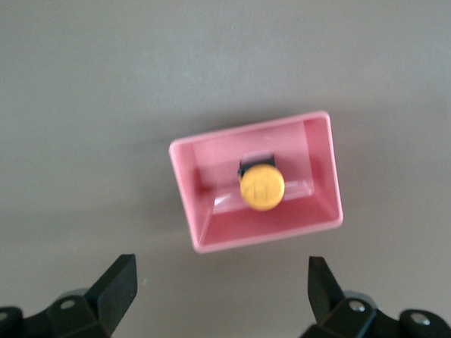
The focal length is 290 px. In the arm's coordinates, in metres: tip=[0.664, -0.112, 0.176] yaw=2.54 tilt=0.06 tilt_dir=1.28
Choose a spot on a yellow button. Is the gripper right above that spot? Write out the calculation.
Yellow button: pixel (261, 186)
Where the gripper would land: (230, 183)
Offset right in the picture ~ 0.029 m
Offset up in the picture ~ 0.018 m
Picture right, in the arm's axes = (cos(yaw), sin(yaw)) = (cos(2.54), sin(2.54)) = (-0.824, 0.566)
Picture up, in the arm's axes = (-sin(yaw), cos(yaw)) = (-0.566, -0.824)
Move = offset right * picture right + offset up * picture up = 0.029 * (-0.824, 0.566) + 0.018 * (-0.566, -0.824) = (-0.034, 0.002) m
Target = tip + move = (0.664, -0.112) + (-0.034, 0.002) = (0.630, -0.110) m
Length of the move = sqrt((-0.034)**2 + 0.002**2) = 0.034 m
Lined up (within 0.02 m)? 0.034 >= 0.02, so no
